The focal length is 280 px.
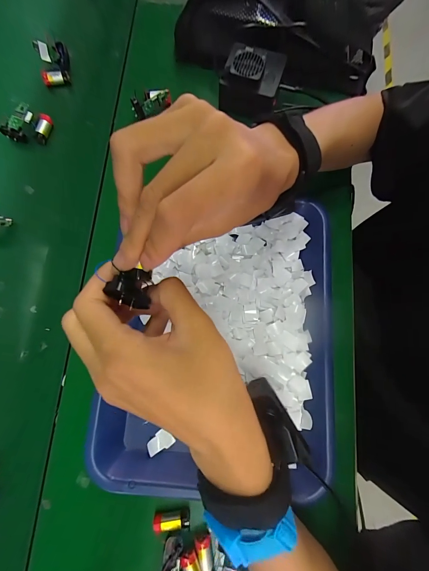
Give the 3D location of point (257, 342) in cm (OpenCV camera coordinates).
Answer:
(5.0, 6.7, 32.6)

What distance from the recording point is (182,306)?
0.174 metres

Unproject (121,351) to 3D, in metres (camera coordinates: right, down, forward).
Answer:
(-0.047, 0.033, 0.141)

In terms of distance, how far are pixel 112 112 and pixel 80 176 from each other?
0.352 feet

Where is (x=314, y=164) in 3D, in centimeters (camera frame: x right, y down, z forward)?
(7.5, -9.0, 20.7)

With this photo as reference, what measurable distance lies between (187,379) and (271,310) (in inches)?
7.85

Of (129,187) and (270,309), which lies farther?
(270,309)

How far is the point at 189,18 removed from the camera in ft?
1.301

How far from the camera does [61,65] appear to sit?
41.3cm

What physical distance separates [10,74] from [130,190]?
45.5 cm

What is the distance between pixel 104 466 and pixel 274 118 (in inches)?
14.01

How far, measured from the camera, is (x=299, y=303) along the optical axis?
0.338m

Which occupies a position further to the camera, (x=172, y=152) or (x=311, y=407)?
(x=311, y=407)

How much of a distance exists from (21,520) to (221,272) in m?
0.371

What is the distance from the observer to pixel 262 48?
1.211 ft

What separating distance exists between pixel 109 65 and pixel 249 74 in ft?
0.812

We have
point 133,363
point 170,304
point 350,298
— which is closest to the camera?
point 133,363

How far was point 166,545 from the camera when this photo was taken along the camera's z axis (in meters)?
0.290

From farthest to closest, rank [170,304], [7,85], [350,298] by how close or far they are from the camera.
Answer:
[7,85], [350,298], [170,304]

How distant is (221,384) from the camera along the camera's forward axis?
16.0cm

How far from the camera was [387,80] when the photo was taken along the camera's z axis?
1.462 m

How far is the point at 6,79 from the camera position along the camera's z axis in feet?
1.339

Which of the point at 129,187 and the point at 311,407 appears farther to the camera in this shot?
the point at 311,407
